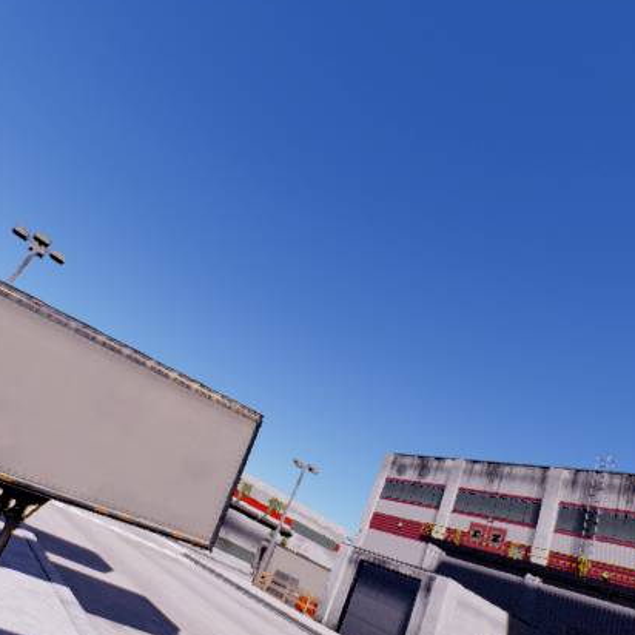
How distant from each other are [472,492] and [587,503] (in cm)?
840

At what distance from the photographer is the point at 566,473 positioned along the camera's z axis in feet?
106

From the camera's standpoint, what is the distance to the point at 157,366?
30.7ft

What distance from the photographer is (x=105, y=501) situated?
27.4 feet

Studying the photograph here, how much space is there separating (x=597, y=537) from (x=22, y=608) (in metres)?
31.8

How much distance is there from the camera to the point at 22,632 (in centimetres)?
529

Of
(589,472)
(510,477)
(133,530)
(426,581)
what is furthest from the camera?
(133,530)

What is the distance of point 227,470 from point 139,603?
4.84 metres

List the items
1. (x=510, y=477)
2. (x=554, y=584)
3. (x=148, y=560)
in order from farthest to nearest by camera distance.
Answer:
(x=510, y=477)
(x=554, y=584)
(x=148, y=560)

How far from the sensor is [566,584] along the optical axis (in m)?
28.0

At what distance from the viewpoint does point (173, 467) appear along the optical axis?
9.14 m

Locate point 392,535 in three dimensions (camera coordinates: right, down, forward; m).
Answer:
(6.12, 18.23, 39.56)

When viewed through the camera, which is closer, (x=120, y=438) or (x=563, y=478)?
(x=120, y=438)

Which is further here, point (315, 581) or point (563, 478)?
point (315, 581)

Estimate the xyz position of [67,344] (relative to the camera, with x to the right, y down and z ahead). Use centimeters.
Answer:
(-434, 52, 845)

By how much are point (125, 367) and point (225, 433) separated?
7.84ft

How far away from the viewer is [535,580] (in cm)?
2933

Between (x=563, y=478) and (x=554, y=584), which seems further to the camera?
(x=563, y=478)

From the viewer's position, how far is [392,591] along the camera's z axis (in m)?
27.3

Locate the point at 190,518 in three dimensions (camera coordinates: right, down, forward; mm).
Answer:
(-2448, 3909, 9161)

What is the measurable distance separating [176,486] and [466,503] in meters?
32.7

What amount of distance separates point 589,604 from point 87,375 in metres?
30.5

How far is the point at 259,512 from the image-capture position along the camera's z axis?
6549cm
